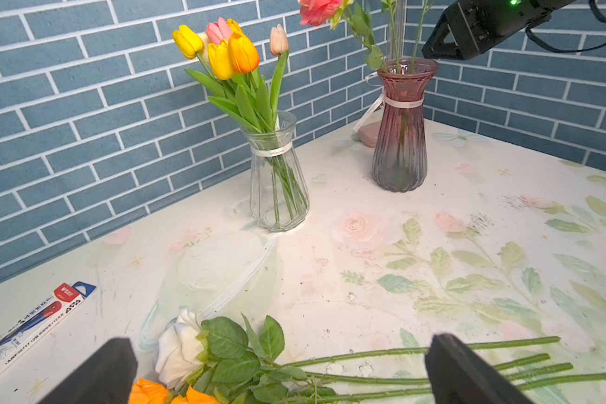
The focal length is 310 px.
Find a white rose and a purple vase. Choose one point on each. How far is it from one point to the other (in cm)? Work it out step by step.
White rose: at (180, 343), depth ≈ 32.8 cm
Purple vase: at (399, 156), depth ≈ 57.6 cm
Gap across the image ≈ 37.6 cm
Depth gap = 57.6 - 32.8 = 24.8 cm
Total distance = √(gap across the image² + depth gap²) = √(37.6² + 24.8²) = 45.0 cm
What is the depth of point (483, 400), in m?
0.067
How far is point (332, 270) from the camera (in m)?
0.468
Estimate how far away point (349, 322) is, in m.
0.398
